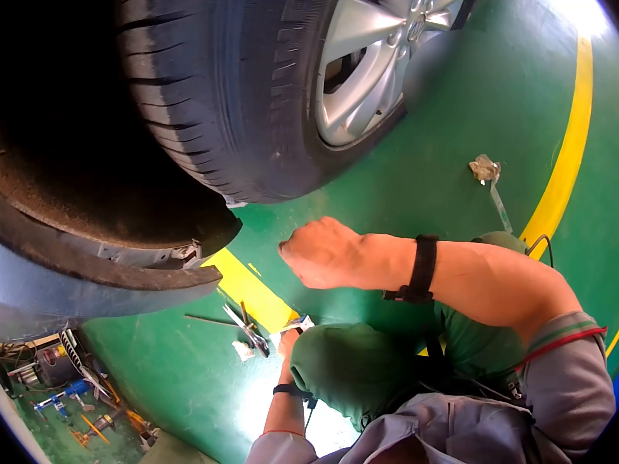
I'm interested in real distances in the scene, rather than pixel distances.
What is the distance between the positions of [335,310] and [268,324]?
218 mm

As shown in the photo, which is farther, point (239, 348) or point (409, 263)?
point (239, 348)

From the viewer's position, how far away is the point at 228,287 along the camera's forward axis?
2.338 feet

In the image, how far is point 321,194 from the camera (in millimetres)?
616

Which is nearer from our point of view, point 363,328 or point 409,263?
point 409,263

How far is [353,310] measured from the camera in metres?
0.62

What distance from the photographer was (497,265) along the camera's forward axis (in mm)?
171

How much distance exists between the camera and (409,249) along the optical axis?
0.23 metres

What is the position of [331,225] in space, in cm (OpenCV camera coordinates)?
(2.7, -0.8, 29.3)

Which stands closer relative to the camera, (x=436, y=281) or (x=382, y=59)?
(x=436, y=281)

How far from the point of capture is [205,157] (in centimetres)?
14.5

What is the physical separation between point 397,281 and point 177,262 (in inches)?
10.46

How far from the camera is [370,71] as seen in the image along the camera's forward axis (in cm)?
24.0

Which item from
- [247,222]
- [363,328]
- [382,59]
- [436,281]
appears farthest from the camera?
[247,222]

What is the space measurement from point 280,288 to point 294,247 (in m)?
0.43

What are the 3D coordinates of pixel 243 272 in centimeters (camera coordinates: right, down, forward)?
(-19.8, 12.4, 69.6)

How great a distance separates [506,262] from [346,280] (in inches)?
6.85

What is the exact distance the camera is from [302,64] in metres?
0.12

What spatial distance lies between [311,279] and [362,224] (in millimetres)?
354

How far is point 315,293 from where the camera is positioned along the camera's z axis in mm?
663

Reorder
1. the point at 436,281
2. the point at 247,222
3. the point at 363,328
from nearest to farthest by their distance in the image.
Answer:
the point at 436,281
the point at 363,328
the point at 247,222

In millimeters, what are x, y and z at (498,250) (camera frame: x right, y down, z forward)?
(189, 21, 181)

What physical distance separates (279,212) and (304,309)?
0.29 meters
